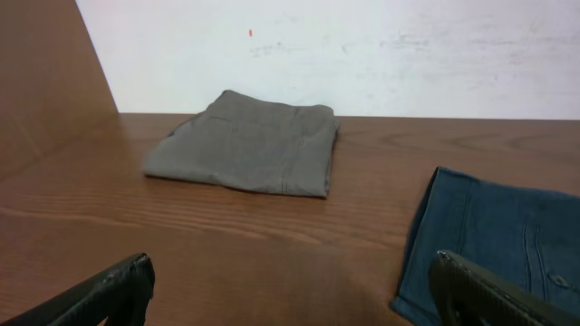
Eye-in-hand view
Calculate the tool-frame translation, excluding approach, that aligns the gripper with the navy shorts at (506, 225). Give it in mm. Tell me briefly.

Go 231 millimeters right and 126 millimeters down.

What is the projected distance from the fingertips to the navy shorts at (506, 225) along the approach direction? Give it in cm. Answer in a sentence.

In the pointing direction, the distance still to close between the jaws and the navy shorts at (506, 225) is 18.3 centimeters.

